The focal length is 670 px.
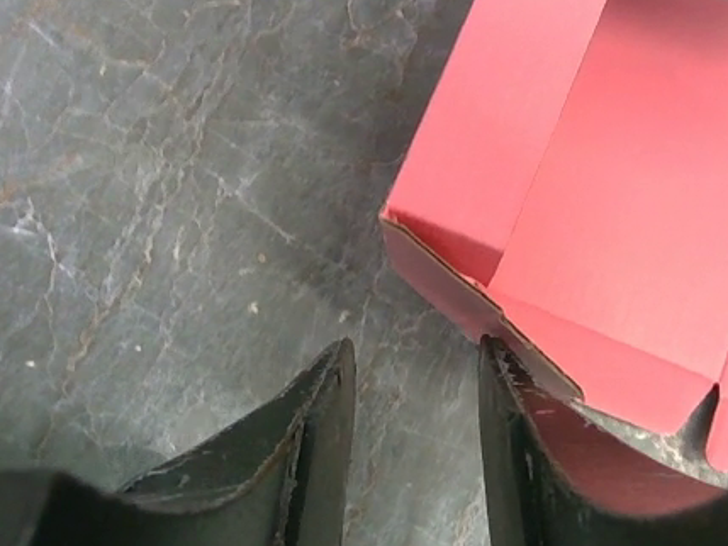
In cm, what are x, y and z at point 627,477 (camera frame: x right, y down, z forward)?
(2.9, 2.2, 7.0)

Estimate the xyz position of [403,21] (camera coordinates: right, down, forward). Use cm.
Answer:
(1.2, -7.8, 20.5)

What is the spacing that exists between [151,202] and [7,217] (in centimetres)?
4.0

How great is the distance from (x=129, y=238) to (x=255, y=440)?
12.1cm

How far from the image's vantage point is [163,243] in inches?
7.77

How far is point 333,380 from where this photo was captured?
0.124m

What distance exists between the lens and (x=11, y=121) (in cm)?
20.0

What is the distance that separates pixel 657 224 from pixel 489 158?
0.346ft

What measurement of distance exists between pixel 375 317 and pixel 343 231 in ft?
0.090

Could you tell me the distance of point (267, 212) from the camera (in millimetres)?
199

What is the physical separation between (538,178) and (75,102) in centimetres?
13.9

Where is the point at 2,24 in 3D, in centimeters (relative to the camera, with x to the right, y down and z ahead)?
(-10.5, -7.3, 20.2)

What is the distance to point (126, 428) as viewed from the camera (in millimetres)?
192

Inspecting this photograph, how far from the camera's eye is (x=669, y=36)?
20.5cm

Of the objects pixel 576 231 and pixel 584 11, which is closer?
pixel 584 11

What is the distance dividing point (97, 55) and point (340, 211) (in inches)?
3.33

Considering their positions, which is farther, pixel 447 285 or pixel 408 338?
pixel 408 338

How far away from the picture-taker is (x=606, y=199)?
0.653 feet

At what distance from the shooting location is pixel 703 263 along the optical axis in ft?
0.649

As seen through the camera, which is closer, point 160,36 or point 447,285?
point 447,285

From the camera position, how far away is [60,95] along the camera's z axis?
0.658 feet
